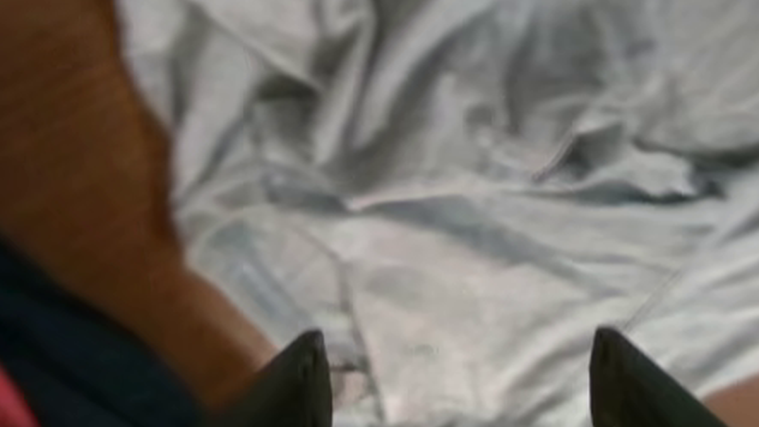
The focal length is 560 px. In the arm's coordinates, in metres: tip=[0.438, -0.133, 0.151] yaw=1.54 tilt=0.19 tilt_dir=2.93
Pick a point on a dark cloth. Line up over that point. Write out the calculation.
Dark cloth: at (17, 350)
Where the gripper would land: (451, 167)
Error right in the image ≈ -0.181 m
Error up in the image ≈ -0.083 m
Image right, in the arm's axes = (cos(yaw), sin(yaw)) = (cos(1.54), sin(1.54)) = (0.031, 1.000)
Image up, in the arm's axes = (-sin(yaw), cos(yaw)) = (-1.000, 0.031)
Move = error right · image right + error up · image up = -0.181 · (0.031, 1.000) + (-0.083) · (-1.000, 0.031) = (0.077, -0.184) m
Target = tip + move = (0.438, -0.133) + (0.077, -0.184) = (0.515, -0.317) m
Distance to move = √(0.077² + (-0.184)²) = 0.199 m
Lined up before moving (within 0.02 m)? 0.199 ≥ 0.02, so no
